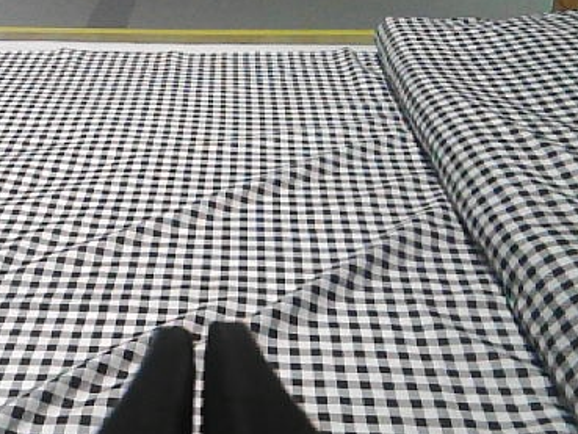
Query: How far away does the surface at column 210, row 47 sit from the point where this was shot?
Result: That's 147.3 centimeters.
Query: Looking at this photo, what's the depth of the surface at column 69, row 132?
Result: Approximately 115.1 centimeters.
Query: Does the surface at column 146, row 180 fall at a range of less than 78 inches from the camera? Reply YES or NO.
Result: YES
